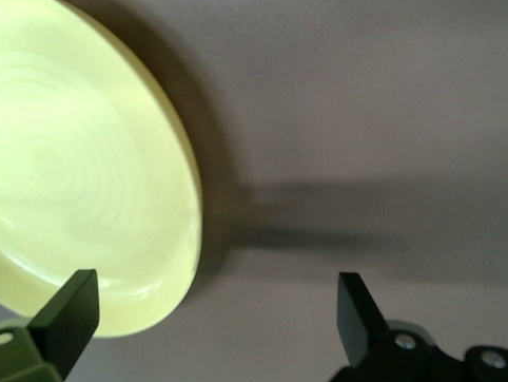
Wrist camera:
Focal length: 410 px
Query: how much sideways and how much vertical for the gripper to target the plate seen at 36,164
Result: Left 9.1 centimetres / up 4.1 centimetres
Query: Would the plate seen at 36,164 remain out ahead of the end effector after it moves 6 centimetres forward?
Result: No
